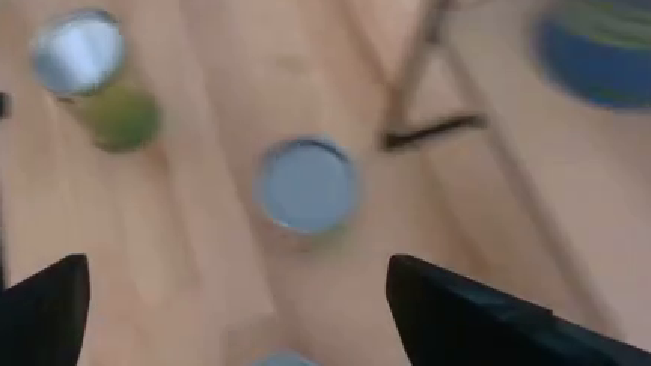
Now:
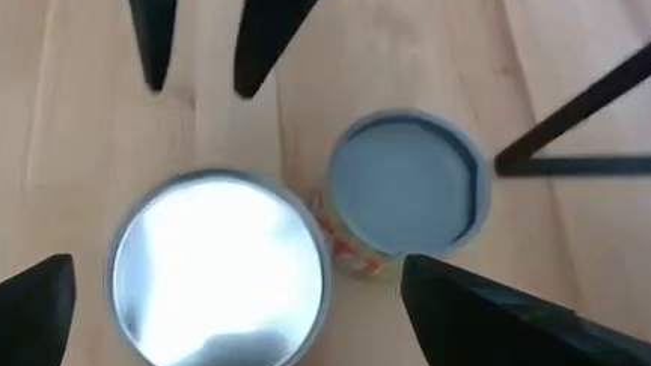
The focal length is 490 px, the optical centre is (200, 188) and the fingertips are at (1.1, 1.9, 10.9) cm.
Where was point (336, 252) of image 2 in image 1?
[278, 239]
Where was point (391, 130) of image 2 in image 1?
[291, 155]
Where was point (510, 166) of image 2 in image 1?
[392, 137]
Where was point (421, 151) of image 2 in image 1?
[313, 162]
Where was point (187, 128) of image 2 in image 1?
[170, 190]
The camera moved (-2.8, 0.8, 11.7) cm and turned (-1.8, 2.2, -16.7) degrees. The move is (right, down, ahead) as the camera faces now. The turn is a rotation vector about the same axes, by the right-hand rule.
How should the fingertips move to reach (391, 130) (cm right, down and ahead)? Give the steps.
Same point in image 1: (291, 155)
Lens distortion: small
Without the rotation = (291, 155) rotated by (1.8, -2.2, 16.7) degrees = (280, 165)
Disparity in x = 280 - 391 = -111 px
Pixels from centre = 280 - 200 = 80 px
Depth = (focal length * move right - pixels from centre * move ahead) / disparity = (490 * (-2.8) - 80 * 11.7) / (-111) = (-1372 - 936) / (-111) = -2308 / (-111) = 20.8 cm
Right of the camera = (x - centre x) * depth / focal length = (391 - 200) * 20.8 / 490 = 8.1 cm
Down from the camera = (y - centre y) * depth / focal length = (130 - 188) * 20.8 / 490 = -2.5 cm
Offset = (right, down, depth) - fingertips = (8.1, -2.5, 20.8) - (1.1, 1.9, 10.9) = (7.0, -4.4, 9.9) cm
Is that point where the fingertips would close? no
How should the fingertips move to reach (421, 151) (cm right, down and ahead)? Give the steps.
Same point in image 1: (313, 162)
Lens distortion: small
Without the rotation = (313, 162) rotated by (1.8, -2.2, 16.7) degrees = (299, 178)
Disparity in x = 299 - 421 = -122 px
Pixels from centre = 299 - 200 = 99 px
Depth = (focal length * move right - pixels from centre * move ahead) / disparity = (490 * (-2.8) - 99 * 11.7) / (-122) = (-1372 - 1158.3) / (-122) = -2530.3 / (-122) = 20.7 cm
Right of the camera = (x - centre x) * depth / focal length = (421 - 200) * 20.7 / 490 = 9.3 cm
Down from the camera = (y - centre y) * depth / focal length = (151 - 188) * 20.7 / 490 = -1.6 cm
Offset = (right, down, depth) - fingertips = (9.3, -1.6, 20.7) - (1.1, 1.9, 10.9) = (8.2, -3.5, 9.8) cm
Is that point where the fingertips would close? no
